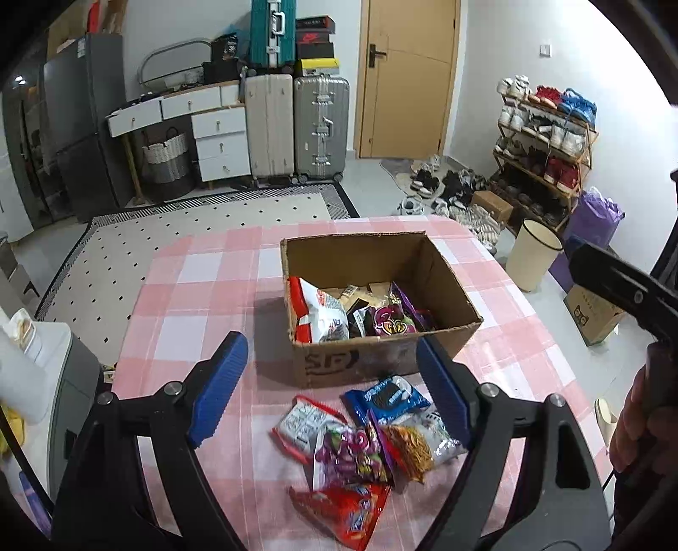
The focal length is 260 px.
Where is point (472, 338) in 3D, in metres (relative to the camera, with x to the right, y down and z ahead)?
(0.252, 0.128, 0.413)

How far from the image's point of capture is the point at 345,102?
1729 mm

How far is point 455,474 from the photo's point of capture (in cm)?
23.8

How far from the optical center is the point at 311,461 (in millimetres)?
250

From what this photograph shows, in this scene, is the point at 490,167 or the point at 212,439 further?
the point at 490,167

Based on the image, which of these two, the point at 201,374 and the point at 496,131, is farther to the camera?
the point at 496,131

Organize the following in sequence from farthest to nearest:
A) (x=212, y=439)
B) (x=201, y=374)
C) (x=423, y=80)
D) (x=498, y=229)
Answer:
1. (x=423, y=80)
2. (x=498, y=229)
3. (x=212, y=439)
4. (x=201, y=374)

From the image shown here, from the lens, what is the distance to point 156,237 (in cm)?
149.0

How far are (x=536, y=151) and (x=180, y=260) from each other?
223.5cm

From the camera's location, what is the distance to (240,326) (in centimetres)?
41.1

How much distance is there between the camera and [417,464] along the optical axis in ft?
0.713

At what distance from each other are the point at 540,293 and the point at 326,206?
1594 millimetres

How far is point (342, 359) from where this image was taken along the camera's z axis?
28.4 centimetres

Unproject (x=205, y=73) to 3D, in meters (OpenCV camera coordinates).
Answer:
(-0.941, -1.426, 1.367)

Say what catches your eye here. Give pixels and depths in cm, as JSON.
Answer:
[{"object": "cardboard box", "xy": [382, 360], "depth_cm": 30.1}]

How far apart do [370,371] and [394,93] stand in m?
2.741

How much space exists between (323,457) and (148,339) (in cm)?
35.1

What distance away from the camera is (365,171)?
7.808 feet
